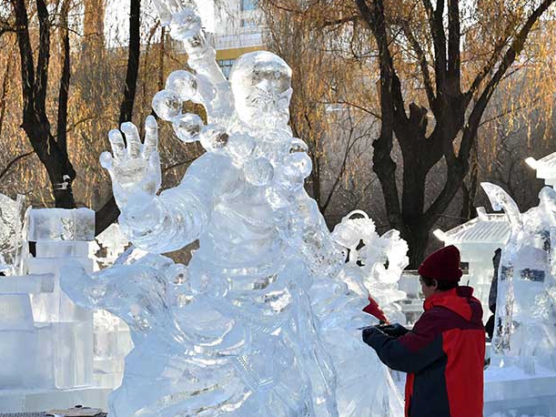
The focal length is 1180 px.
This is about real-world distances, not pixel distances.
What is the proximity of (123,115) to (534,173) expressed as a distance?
13.8 metres

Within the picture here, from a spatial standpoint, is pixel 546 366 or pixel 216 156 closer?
pixel 216 156

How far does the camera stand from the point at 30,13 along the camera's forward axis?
15.6 m

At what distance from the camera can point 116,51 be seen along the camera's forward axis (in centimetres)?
1778

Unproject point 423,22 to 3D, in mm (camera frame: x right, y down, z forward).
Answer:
(1873, -2395, 15071)

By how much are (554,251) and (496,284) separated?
13.0 ft

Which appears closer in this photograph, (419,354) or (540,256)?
(419,354)

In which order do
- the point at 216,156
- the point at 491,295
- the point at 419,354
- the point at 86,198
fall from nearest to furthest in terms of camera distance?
the point at 216,156 → the point at 419,354 → the point at 491,295 → the point at 86,198

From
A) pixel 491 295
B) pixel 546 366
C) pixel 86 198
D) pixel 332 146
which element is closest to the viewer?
pixel 546 366

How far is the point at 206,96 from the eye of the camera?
398 cm

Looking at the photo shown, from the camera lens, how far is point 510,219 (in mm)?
9984

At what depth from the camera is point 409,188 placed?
14832 mm

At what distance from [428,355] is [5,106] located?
1453 centimetres

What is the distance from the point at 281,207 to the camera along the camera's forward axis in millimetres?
3837

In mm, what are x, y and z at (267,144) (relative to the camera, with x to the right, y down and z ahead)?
(-36, -212, 3880)

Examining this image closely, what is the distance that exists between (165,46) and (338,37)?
282 centimetres

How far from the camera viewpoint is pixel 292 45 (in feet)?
52.6

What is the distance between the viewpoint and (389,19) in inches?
584

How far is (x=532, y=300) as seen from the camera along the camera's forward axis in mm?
9873

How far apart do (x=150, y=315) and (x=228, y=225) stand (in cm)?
45

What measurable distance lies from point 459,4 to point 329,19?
1.69 metres

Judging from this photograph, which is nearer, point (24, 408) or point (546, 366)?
point (24, 408)

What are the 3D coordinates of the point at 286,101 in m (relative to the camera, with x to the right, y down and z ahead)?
(0.03, -0.36, 3.95)
